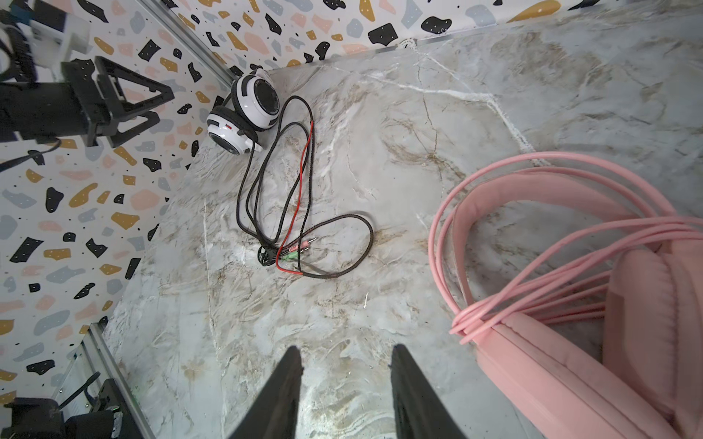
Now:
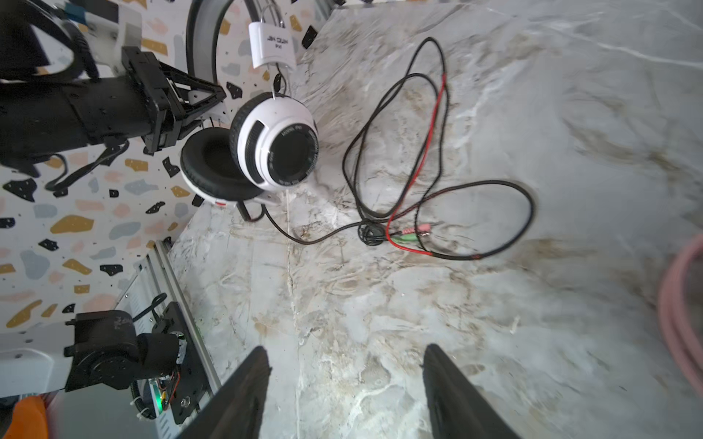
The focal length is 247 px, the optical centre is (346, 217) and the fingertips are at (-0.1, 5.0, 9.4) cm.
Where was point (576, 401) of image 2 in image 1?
[403, 342]
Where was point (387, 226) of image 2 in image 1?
[280, 248]
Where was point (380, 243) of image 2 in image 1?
[275, 263]
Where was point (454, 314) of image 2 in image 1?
[329, 306]
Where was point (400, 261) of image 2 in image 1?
[291, 277]
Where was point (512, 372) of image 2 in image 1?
[366, 337]
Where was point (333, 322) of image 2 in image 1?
[246, 345]
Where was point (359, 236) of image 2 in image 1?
[260, 261]
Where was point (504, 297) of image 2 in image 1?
[358, 282]
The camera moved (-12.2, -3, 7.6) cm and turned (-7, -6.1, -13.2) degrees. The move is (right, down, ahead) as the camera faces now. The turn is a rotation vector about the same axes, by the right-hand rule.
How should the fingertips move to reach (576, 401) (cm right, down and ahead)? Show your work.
Match in image 1: (403, 342)
Lens distortion: small
With the camera's turn undone = (403, 342) rotated by (7, 6.1, 13.2) degrees = (401, 321)
Disparity in x = 401 − 576 = -175 px
Pixels from centre = 401 − 346 = 55 px
Depth = (focal length × move right − pixels from centre × move ahead) ÷ disparity = (247 × (-12.2) − 55 × 7.6) ÷ (-175) = (-3013.4 − 418) ÷ (-175) = -3431.4 ÷ (-175) = 19.6 cm
Right of the camera ≈ 18.4 cm
Down from the camera ≈ 13.7 cm
From the fingertips = (right, down, depth) − fingertips = (18.4, 13.7, 19.6) − (-0.1, 5.0, 9.4) = (18.5, 8.7, 10.2) cm
Would closing now pinch that exact spot? no
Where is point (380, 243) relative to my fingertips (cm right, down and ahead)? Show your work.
Match in image 1: (275, 263)
Lens distortion: small
With the camera's turn undone = (275, 263) rotated by (7, 6.1, 13.2) degrees = (298, 218)
Disparity in x = 298 − 380 = -82 px
Pixels from centre = 298 − 346 = -48 px
Depth = (focal length × move right − pixels from centre × move ahead) ÷ disparity = (247 × (-12.2) − (-48) × 7.6) ÷ (-82) = (-3013.4 − (-364.8)) ÷ (-82) = -2648.6 ÷ (-82) = 32.3 cm
Right of the camera ≈ 4.6 cm
Down from the camera ≈ 3.2 cm
From the fingertips = (right, down, depth) − fingertips = (4.6, 3.2, 32.3) − (-0.1, 5.0, 9.4) = (4.7, -1.8, 22.9) cm
Would closing now pinch that exact spot? no
